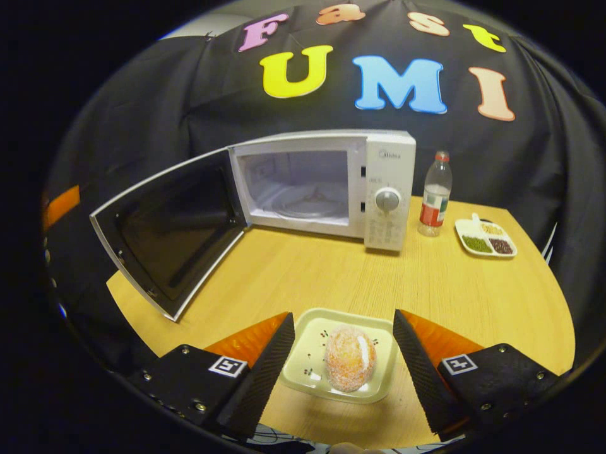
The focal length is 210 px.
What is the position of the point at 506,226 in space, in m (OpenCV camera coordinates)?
(0.557, -0.006, 0.348)

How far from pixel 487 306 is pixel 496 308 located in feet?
0.069

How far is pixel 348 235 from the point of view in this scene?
415 mm

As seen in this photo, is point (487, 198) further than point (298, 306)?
Yes

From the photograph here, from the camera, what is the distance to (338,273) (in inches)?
13.71

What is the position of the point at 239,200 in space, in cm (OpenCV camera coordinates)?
(-15.6, -7.1, 47.3)

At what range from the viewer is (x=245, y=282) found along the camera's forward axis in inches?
14.00

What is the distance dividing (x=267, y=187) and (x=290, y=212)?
5.48 inches

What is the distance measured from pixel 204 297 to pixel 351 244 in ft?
1.059

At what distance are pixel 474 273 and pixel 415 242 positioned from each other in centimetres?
15.4

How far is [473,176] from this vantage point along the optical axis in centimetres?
51.3

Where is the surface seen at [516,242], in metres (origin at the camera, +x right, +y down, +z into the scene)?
(0.514, 0.040, 0.285)

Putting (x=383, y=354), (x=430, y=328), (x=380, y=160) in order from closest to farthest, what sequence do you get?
(x=430, y=328), (x=383, y=354), (x=380, y=160)

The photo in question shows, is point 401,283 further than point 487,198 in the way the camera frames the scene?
No

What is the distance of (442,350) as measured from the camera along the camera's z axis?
0.221 feet

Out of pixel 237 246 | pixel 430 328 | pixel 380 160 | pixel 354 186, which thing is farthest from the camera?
pixel 237 246

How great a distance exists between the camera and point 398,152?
25.6 centimetres

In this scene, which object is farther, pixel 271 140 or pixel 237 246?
pixel 237 246

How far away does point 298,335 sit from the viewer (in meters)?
0.249

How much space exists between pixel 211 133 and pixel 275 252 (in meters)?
0.843

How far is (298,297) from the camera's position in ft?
1.021

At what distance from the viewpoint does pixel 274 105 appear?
27.41 inches

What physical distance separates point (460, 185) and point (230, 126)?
102.5cm
